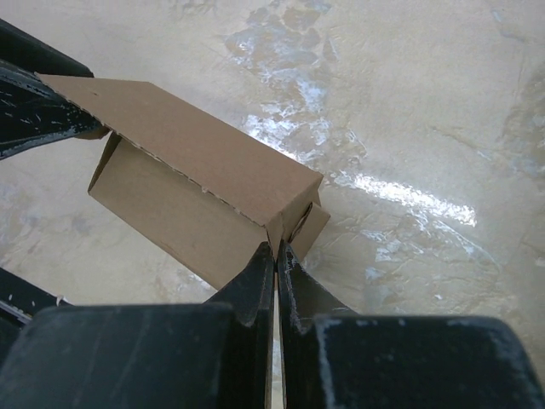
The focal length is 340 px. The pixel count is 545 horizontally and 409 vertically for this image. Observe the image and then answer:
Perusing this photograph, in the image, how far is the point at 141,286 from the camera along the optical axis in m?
0.28

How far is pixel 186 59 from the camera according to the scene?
292 mm

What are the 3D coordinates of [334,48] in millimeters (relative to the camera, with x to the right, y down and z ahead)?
(43, -125, 259)

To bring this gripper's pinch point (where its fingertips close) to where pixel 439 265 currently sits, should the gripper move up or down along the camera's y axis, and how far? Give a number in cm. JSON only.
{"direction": "down", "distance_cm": 2.0}

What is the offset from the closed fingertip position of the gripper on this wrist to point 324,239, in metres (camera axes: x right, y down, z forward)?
(0.035, 0.004, 0.100)

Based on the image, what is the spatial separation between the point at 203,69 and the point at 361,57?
133 mm

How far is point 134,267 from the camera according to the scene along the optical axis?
0.29 m

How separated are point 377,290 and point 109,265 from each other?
0.23 m

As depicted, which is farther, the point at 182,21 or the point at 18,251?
the point at 18,251

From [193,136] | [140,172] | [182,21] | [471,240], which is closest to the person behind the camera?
[193,136]

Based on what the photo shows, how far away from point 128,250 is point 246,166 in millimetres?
202

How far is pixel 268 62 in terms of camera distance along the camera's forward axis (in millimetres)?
272

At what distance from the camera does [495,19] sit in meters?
0.23

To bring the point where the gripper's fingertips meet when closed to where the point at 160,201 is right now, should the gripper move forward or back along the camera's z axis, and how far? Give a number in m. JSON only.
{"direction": "forward", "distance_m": 0.021}

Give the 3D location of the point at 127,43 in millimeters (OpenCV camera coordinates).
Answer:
(-142, -155, 310)

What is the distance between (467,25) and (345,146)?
0.395 feet

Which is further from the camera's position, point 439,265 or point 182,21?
point 182,21

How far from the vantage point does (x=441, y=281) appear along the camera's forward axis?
8.93 inches

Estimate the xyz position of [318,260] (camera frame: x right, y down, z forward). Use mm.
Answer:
(29, 38, 249)

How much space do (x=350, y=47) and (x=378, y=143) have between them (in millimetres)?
79

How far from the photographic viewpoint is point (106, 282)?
294mm

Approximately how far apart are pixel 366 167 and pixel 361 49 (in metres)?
0.09

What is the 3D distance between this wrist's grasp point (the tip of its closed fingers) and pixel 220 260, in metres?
0.03

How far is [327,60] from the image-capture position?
26.0 cm

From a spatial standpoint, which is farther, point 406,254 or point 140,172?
point 406,254

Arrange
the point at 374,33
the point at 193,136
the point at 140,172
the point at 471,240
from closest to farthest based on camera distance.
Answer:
the point at 193,136 < the point at 140,172 < the point at 471,240 < the point at 374,33

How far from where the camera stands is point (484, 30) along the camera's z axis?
233 millimetres
